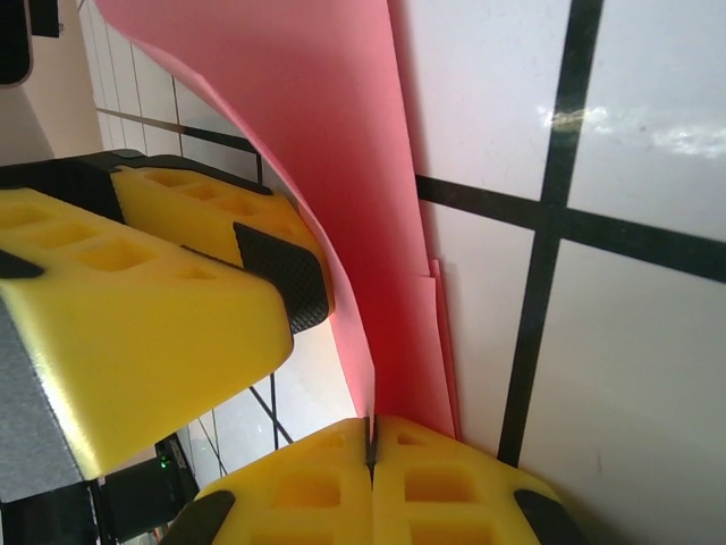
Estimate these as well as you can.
> How much distance separates the camera from point column 523, row 302?
6.4 cm
> What's the depth to the paper @ column 328, row 170?
8.2 cm
> Work out how far point column 169, row 282 is from the camera's viewpoint.
7.1 cm
